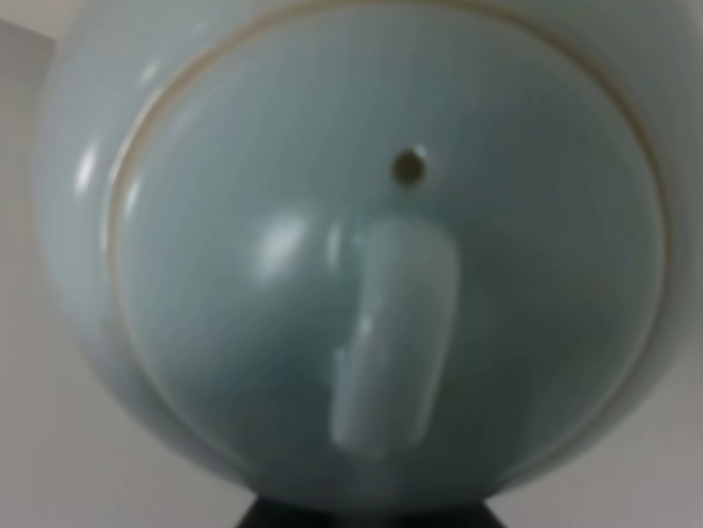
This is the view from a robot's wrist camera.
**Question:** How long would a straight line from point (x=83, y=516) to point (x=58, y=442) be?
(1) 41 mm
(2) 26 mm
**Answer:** 1

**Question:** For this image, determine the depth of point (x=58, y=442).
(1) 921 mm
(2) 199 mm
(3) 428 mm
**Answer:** 3

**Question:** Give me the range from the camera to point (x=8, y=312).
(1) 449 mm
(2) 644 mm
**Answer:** 1

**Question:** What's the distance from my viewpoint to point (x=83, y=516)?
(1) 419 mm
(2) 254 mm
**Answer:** 1

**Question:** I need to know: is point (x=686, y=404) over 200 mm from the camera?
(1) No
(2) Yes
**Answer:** 2

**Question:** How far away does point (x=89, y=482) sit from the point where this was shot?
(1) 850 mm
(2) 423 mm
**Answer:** 2

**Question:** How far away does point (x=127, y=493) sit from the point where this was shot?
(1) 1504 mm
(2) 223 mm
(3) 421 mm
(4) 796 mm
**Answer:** 3

